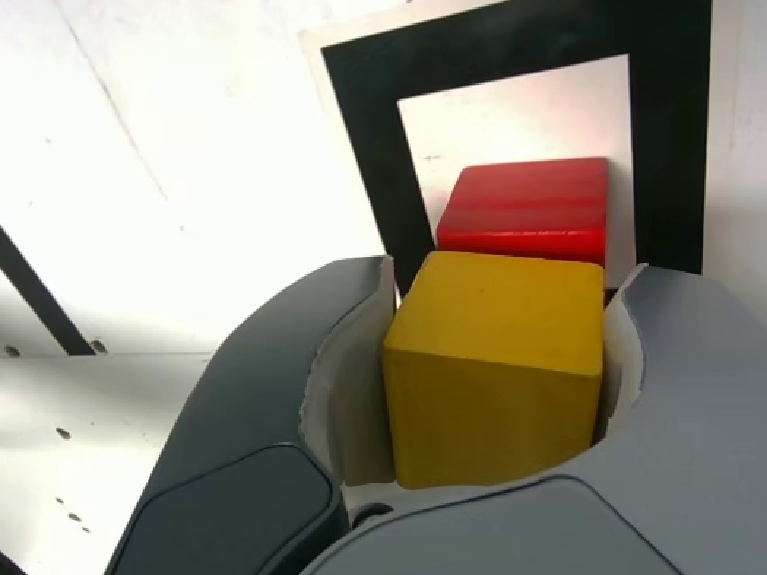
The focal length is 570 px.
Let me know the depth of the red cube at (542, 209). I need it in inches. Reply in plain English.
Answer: About 5.5 inches.
